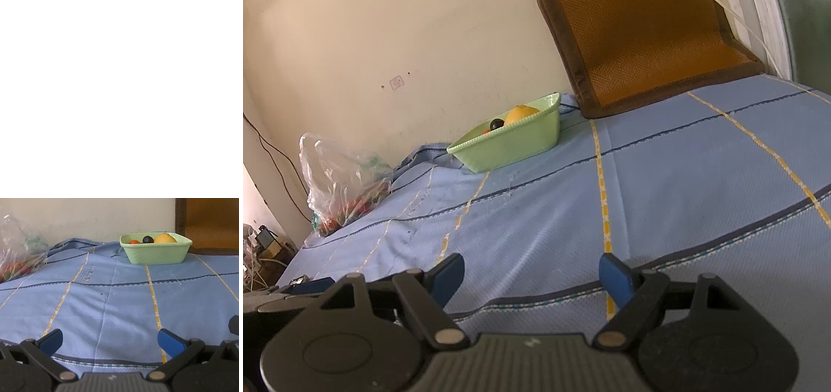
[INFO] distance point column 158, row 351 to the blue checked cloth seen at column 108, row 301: 113 millimetres.
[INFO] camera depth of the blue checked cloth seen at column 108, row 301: 237 millimetres.
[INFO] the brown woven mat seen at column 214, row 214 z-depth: 420 millimetres.
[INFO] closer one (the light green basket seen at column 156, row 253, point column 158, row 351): Point column 158, row 351.
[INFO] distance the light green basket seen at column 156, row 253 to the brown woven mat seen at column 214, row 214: 356 millimetres.
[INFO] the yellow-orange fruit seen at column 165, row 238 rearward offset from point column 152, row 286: 72 millimetres.
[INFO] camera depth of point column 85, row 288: 280 millimetres.
